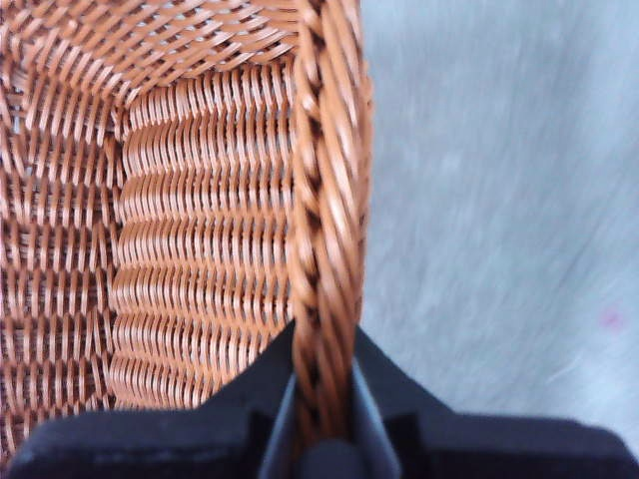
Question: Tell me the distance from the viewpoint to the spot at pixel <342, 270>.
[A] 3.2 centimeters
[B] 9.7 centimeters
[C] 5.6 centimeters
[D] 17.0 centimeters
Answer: [B]

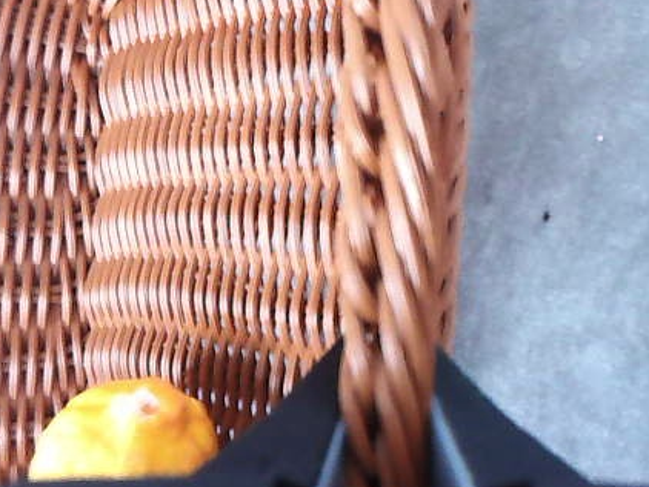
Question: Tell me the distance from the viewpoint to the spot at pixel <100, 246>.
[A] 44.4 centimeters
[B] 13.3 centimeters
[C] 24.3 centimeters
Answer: [C]

